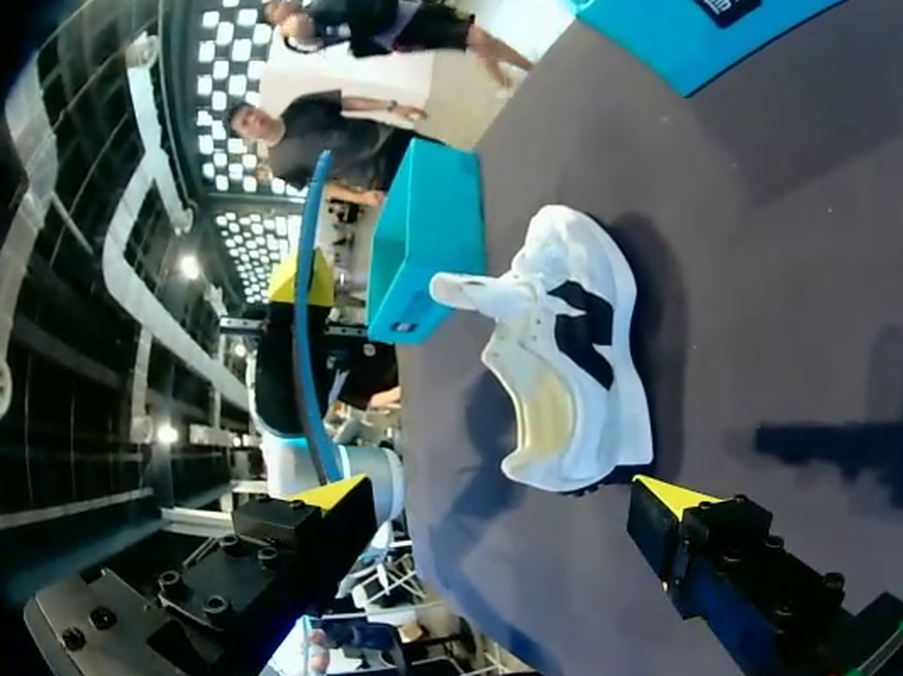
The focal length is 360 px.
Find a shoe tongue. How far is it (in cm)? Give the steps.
Pixel: (504, 299)
Endpoints: (430, 293), (532, 301)
Size in pixels = sqrt((532 - 430)^2 + (301 - 293)^2) = 102 px
Physical size ≈ 8.4 cm
Distance = focal length * physical size / size in pixels = 360 * 8.4 / 102 = 29.6 cm
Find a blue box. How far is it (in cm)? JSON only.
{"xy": [429, 232], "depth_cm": 54.5}
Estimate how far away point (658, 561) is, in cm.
8.1
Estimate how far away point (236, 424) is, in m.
5.668
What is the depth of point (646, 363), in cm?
30.2
